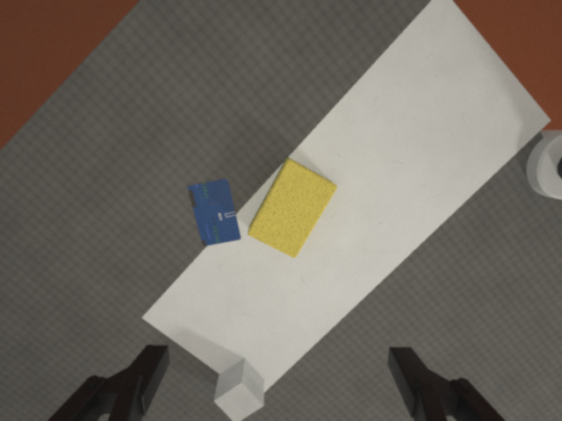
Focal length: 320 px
**Find the distance between the block at column 240, row 390 and the camera.**
0.437 meters or so.

**How far is pixel column 402, row 334 from where the picture was taken?**
0.482 meters from the camera.

**How far would I have to move to get from the block at column 240, row 390 to the sponge at column 291, row 208 in a straight line?**
I'd say 0.264 meters.

**Along the viewing direction, how far away is the sponge at column 291, row 208?**
Around 0.395 meters.

**Find the distance between the card at column 214, row 212 and the camera.**
I'd say 0.426 meters.

**Estimate the distance between the camera and pixel column 196, row 32.**
Roughly 0.376 meters.

**Judge whether pixel column 25, row 46 lies more than 0.7 meters away from the camera. (Y/N)**
Y

**The card at column 214, row 212 and pixel column 209, row 67: distance?**
It comes to 0.181 meters.

